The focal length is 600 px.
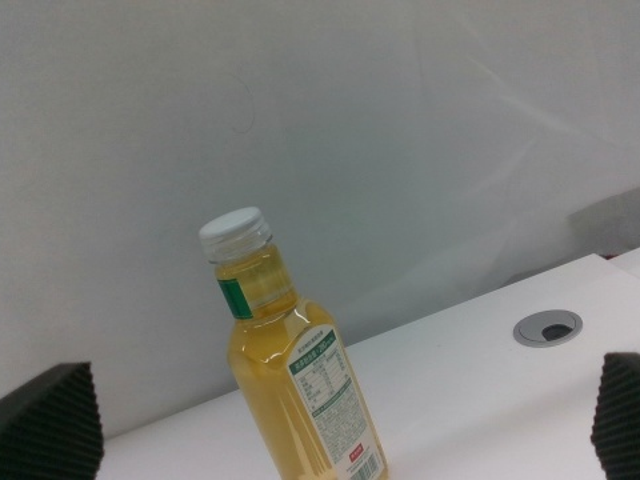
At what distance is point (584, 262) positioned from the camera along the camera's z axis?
1.961 feet

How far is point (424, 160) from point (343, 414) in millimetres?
307

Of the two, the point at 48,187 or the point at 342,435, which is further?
the point at 48,187

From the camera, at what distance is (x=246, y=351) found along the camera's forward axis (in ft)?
1.154

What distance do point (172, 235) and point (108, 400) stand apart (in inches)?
7.02

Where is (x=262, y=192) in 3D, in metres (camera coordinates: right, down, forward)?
(-0.055, -0.045, 0.569)

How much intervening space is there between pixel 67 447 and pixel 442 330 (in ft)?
1.609

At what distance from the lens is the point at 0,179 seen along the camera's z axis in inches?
20.52

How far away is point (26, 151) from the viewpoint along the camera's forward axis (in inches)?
20.45

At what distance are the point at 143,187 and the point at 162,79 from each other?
97mm

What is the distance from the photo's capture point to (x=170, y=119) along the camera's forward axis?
535 mm

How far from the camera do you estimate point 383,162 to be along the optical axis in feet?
1.926

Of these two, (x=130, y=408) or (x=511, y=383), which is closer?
(x=511, y=383)

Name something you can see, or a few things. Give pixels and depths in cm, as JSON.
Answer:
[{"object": "yellow bottle", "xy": [296, 380], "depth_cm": 34.7}, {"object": "round grommet", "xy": [554, 328], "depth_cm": 50.3}]

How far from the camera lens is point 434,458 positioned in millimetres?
407

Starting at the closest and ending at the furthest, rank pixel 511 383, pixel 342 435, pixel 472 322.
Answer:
pixel 342 435, pixel 511 383, pixel 472 322

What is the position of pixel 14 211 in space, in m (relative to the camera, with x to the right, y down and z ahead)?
(-0.268, -0.025, 0.530)

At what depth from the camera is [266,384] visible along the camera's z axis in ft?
1.146
